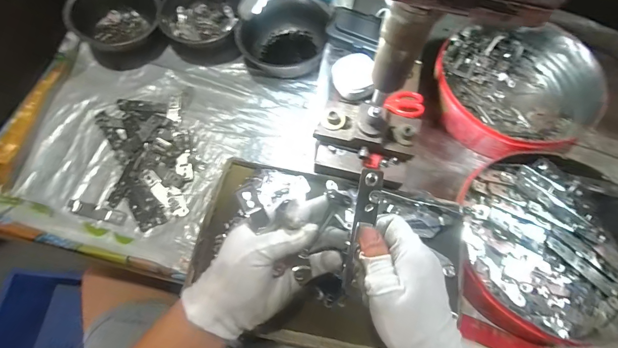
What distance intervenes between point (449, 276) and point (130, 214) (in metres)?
0.444

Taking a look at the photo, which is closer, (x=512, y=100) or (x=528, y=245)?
(x=528, y=245)

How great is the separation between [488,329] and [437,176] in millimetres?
216

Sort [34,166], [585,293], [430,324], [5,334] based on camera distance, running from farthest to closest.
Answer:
[5,334] > [34,166] > [585,293] > [430,324]

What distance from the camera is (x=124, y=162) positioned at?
490 mm

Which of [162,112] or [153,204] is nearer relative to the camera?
[153,204]

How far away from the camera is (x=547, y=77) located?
1.789 feet

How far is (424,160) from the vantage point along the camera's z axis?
1.640 ft

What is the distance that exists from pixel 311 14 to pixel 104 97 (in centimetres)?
38.3

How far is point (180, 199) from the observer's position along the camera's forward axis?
0.474 m

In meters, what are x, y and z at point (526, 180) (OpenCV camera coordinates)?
(0.308, 0.009, 0.447)

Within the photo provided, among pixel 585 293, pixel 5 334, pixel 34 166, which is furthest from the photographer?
pixel 5 334

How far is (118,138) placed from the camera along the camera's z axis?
505 mm

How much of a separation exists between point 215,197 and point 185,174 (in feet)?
0.360

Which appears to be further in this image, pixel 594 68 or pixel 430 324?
pixel 594 68

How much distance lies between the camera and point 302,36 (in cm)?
58.0

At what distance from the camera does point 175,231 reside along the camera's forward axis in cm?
45.8

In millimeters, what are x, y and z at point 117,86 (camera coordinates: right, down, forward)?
(-329, -151, 544)

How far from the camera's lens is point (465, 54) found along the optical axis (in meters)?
0.558

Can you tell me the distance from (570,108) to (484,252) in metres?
0.307

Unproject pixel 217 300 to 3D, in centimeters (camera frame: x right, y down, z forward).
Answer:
(-7.3, 10.1, 25.2)

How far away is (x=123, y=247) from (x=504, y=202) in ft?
1.778

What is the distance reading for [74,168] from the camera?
1.614ft
